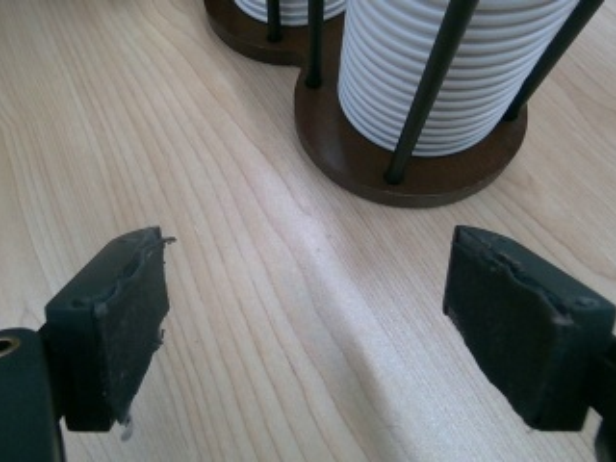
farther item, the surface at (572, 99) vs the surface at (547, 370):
the surface at (572, 99)
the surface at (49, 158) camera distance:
20.1 cm
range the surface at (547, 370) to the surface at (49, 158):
22.3 cm
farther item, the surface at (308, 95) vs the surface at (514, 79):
the surface at (308, 95)
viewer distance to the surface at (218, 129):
20.9 cm
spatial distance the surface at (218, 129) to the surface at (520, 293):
16.8 cm
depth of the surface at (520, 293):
7.7 cm
